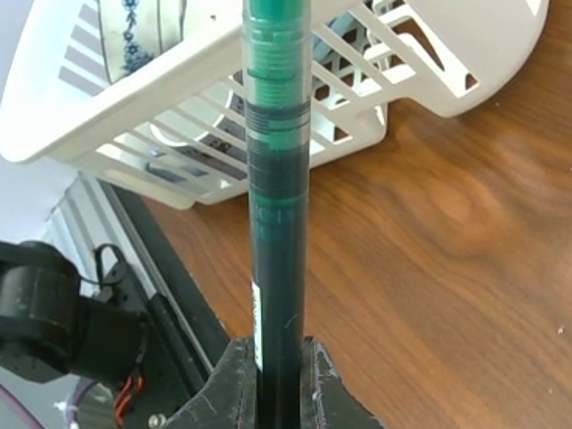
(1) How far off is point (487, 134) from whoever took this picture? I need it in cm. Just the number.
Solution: 37.5
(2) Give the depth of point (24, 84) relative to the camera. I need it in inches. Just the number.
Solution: 19.9
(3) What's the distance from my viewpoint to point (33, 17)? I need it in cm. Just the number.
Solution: 53.2
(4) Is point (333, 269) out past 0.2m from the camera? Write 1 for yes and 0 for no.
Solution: 1
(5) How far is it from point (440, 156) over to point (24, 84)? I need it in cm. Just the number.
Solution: 33.7
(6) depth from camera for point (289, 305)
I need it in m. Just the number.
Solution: 0.109
